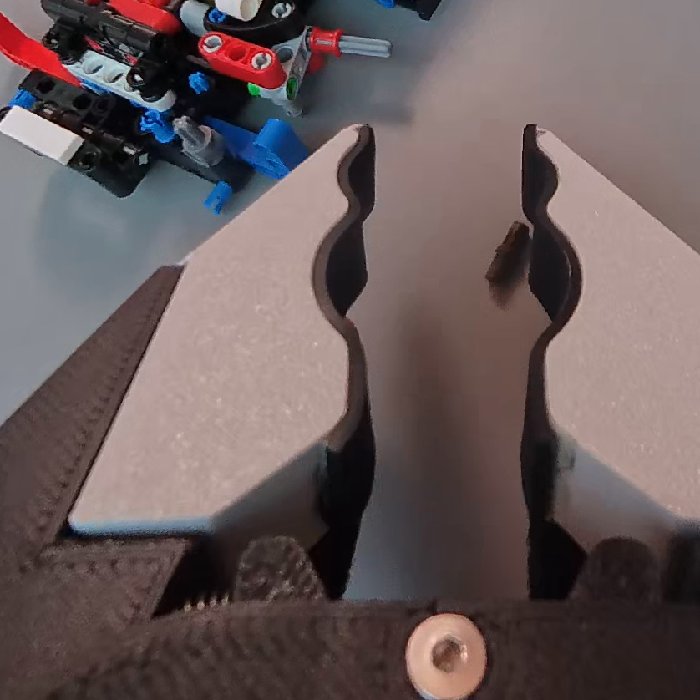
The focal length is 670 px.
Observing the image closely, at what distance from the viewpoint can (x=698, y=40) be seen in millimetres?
156

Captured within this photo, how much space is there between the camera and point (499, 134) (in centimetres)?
16.9

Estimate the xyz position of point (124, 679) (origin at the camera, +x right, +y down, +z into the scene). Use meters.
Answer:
(-0.015, 0.022, 0.059)

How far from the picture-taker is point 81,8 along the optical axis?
0.172 m

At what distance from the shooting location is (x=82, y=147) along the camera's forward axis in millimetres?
175

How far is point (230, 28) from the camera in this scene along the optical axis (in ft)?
0.550

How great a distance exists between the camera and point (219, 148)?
0.169 metres

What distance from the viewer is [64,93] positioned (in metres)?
0.203

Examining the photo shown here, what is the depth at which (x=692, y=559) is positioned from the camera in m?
0.065

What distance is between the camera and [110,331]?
9.1cm
